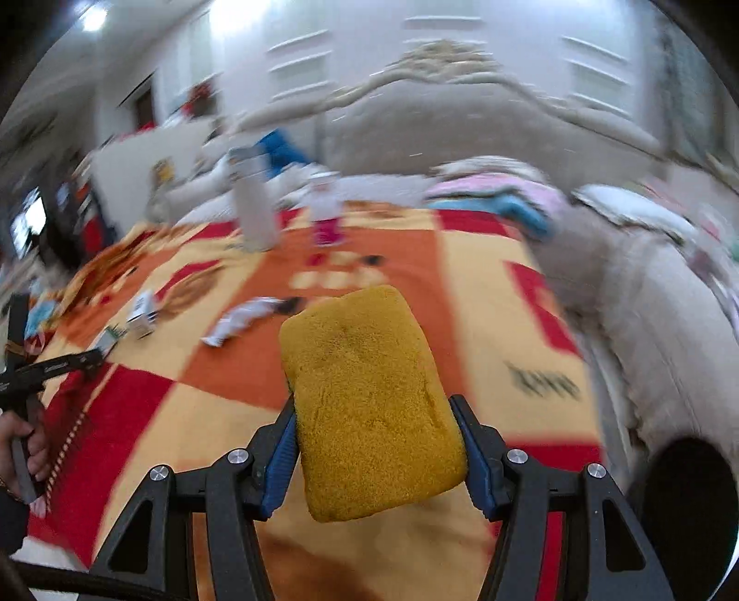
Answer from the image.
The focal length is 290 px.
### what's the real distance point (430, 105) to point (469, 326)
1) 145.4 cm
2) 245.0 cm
1) 145.4 cm

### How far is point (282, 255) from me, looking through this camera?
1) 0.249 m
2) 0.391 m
2) 0.391 m

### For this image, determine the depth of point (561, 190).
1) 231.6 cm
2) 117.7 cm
2) 117.7 cm

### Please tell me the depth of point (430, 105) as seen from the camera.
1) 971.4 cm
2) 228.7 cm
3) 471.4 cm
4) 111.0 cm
4) 111.0 cm

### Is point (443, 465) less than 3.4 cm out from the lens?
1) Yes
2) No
2) No

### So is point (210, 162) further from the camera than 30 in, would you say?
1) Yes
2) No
1) Yes

